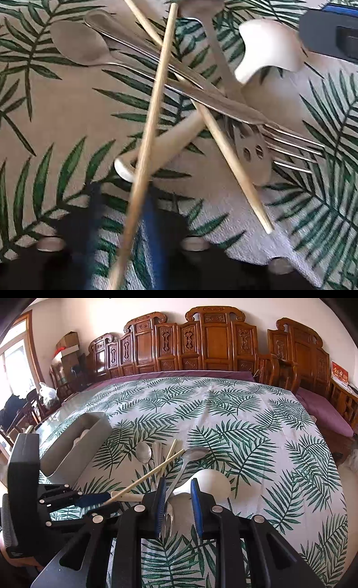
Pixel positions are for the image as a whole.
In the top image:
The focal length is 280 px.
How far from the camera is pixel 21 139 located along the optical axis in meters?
0.134

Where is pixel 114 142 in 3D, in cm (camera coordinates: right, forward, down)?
(-3.3, 14.3, -0.1)

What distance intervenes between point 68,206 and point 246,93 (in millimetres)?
123

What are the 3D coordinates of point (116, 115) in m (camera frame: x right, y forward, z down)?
(-0.034, 0.151, -0.016)

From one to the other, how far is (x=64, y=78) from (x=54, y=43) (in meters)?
0.033

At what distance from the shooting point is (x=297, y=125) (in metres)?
0.168

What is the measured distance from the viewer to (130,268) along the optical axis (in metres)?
0.115

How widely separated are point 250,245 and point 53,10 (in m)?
0.210

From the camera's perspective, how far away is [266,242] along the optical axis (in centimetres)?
13.1

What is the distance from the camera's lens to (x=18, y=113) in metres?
0.141

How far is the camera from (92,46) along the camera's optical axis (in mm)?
172

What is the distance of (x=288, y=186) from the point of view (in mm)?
147

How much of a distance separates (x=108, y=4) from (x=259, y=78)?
0.418 ft

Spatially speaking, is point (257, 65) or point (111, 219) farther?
point (257, 65)

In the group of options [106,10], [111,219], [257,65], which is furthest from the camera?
[106,10]

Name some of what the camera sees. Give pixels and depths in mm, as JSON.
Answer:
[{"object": "white ceramic spoon", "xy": [266, 52], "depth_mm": 168}, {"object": "fork", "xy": [288, 144], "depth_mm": 160}]

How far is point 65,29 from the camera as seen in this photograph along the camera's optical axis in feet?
0.566

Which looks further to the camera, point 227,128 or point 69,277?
point 227,128
